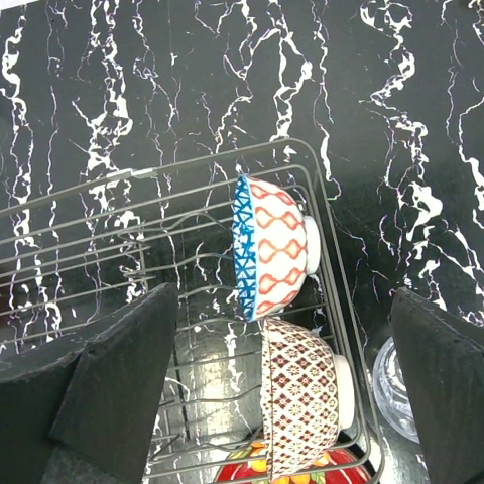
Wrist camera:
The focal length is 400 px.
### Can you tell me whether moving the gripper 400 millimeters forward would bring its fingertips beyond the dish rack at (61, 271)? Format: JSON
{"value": true}

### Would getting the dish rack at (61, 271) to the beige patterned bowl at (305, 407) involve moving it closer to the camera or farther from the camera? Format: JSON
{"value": "closer"}

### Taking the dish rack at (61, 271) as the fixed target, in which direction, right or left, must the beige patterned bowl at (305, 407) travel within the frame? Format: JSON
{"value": "left"}

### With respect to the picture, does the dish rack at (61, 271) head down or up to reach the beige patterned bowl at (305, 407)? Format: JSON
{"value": "down"}

